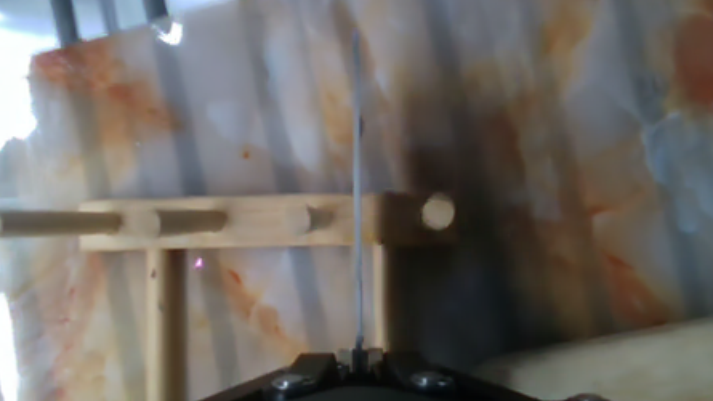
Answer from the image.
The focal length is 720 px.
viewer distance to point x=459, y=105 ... 12.3 in
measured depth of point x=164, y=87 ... 12.5 in
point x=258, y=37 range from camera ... 12.4 in
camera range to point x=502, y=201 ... 12.3 in
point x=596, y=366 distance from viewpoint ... 11.5 in
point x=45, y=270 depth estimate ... 12.6 in
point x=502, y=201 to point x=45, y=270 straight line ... 7.9 in
